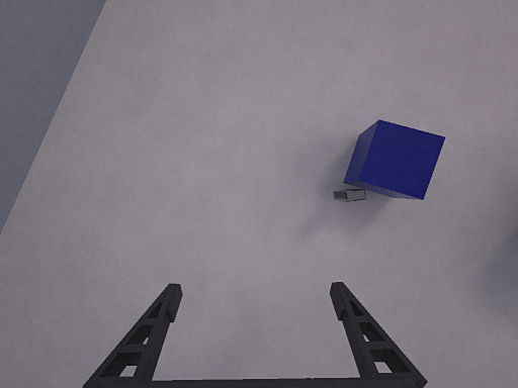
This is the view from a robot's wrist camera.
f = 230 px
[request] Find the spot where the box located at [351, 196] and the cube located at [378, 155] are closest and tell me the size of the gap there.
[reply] about 0.2 inches
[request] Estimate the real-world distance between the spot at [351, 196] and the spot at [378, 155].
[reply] about 1.5 inches
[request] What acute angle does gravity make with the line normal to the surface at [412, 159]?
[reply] about 0 deg
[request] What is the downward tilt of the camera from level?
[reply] about 83 deg
